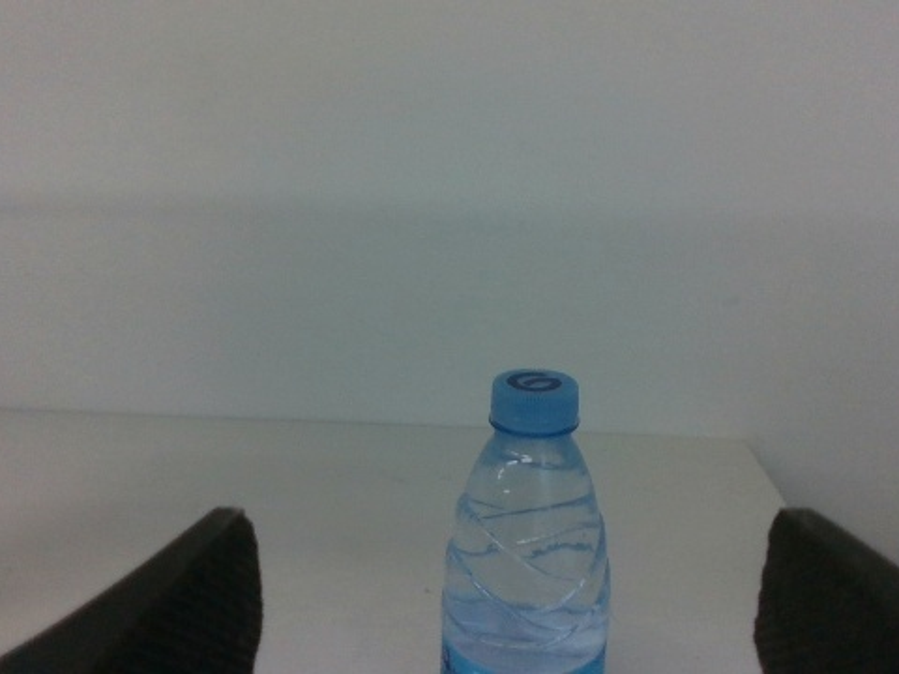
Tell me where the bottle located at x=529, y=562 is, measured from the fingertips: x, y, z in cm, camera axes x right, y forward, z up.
[1.7, 17.8, -4.5]
